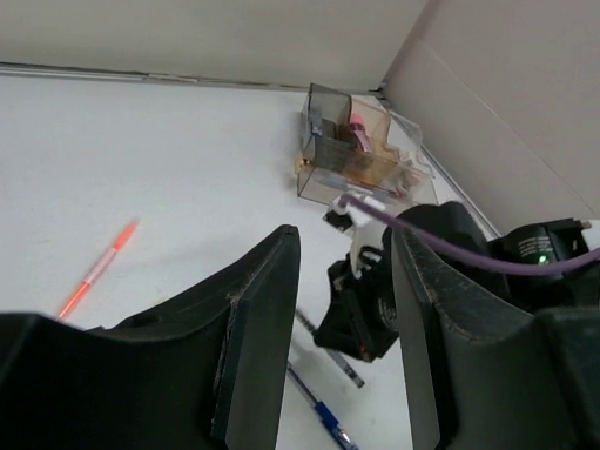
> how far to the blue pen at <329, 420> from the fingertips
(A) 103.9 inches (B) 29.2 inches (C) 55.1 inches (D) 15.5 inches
D
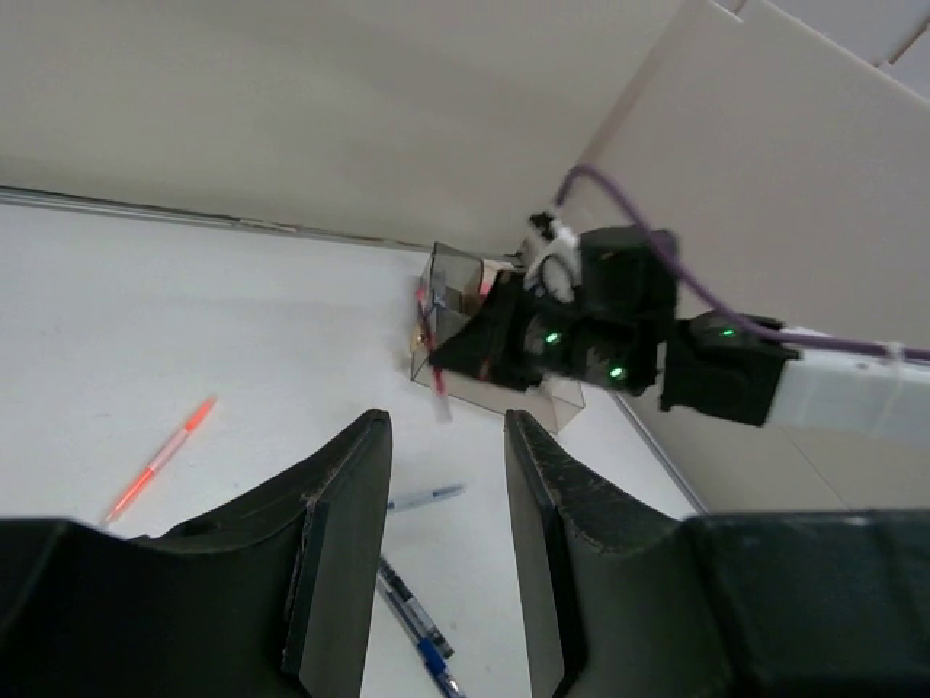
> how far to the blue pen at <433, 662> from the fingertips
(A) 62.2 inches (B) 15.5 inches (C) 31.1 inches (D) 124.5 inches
B
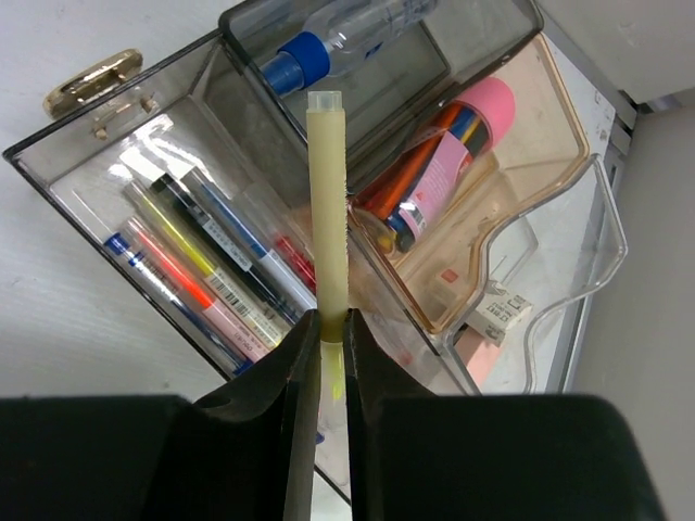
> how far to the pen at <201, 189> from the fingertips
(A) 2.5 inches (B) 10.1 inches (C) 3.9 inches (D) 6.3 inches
C
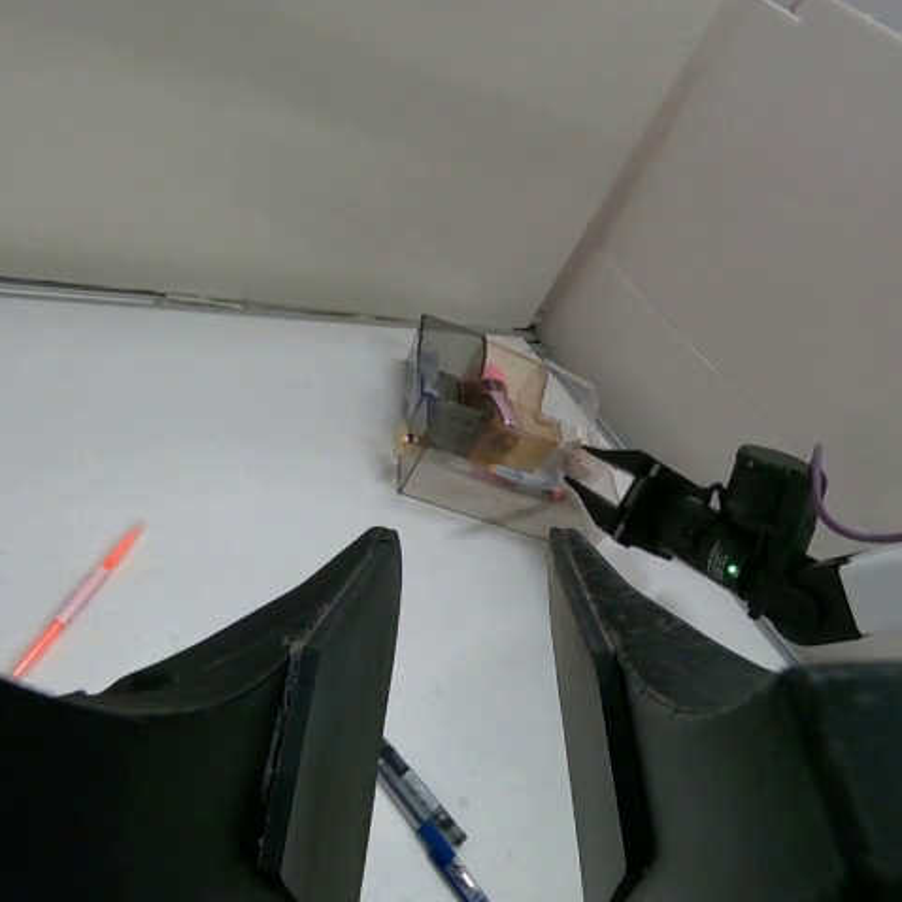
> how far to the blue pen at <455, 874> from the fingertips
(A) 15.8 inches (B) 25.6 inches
A
